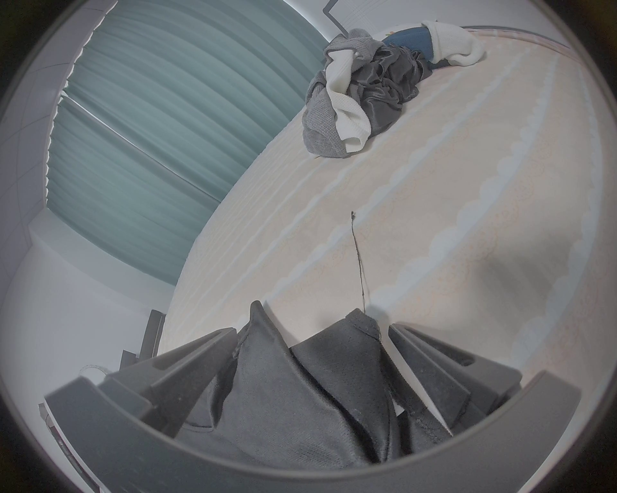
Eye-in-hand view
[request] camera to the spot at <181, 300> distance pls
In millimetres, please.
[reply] around 621 millimetres
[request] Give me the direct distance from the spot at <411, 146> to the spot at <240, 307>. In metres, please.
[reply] around 0.302 metres
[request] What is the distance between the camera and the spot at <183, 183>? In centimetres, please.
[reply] around 130.4 centimetres
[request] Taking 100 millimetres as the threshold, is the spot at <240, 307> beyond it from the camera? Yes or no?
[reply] yes
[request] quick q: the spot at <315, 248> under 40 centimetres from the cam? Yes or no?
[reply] yes
